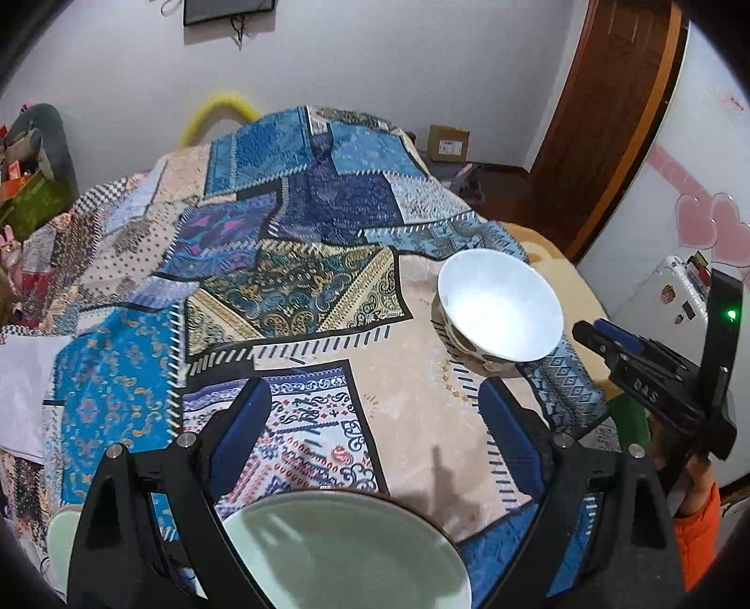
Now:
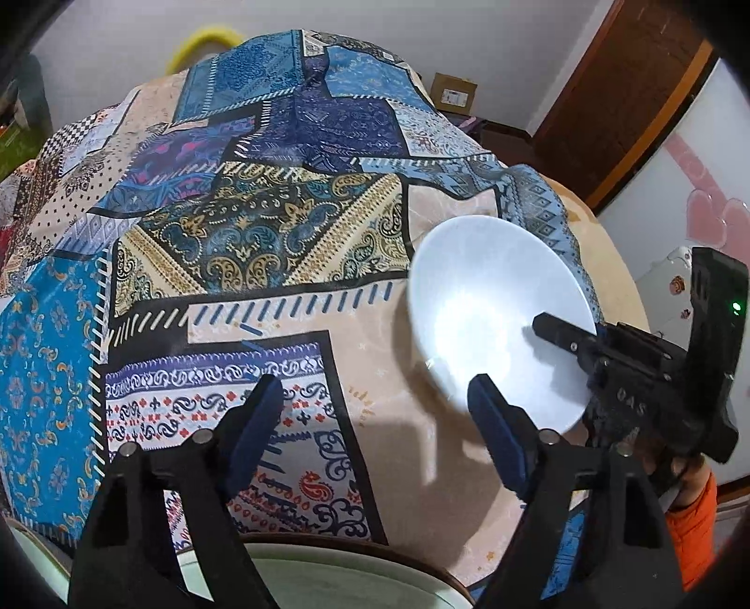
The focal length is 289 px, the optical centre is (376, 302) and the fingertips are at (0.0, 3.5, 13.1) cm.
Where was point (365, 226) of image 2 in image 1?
[369, 289]
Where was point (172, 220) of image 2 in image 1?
[233, 287]
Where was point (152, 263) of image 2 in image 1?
[221, 318]
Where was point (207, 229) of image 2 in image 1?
[262, 295]
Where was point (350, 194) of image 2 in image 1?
[358, 266]
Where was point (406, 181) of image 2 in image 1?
[396, 253]
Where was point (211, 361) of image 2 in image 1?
[271, 381]
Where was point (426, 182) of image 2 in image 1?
[412, 252]
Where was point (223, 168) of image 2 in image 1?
[261, 245]
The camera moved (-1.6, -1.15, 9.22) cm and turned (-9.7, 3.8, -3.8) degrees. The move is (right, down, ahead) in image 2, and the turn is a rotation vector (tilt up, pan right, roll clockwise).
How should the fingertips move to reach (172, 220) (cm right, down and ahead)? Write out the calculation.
In image 1: (233, 287)
Lens distortion: too large to triangulate
Depth by eye ≈ 16.8 cm
Right of the camera ≈ -15.0 cm
Down from the camera ≈ -6.1 cm
From the fingertips = (right, down, depth) - fingertips = (-15.0, -6.1, 16.8) - (0.0, 3.5, 13.1) = (-15.0, -9.6, 3.7) cm
Would closing now pinch that exact spot? no
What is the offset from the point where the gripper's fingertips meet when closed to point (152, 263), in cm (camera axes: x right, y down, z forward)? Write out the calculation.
In image 1: (221, 318)
Lens distortion: too large to triangulate
Depth by eye ≈ 15.5 cm
Right of the camera ≈ -15.6 cm
Down from the camera ≈ -2.7 cm
From the fingertips = (right, down, depth) - fingertips = (-15.6, -2.7, 15.5) - (0.0, 3.5, 13.1) = (-15.6, -6.2, 2.4) cm
Would closing now pinch that exact spot? no
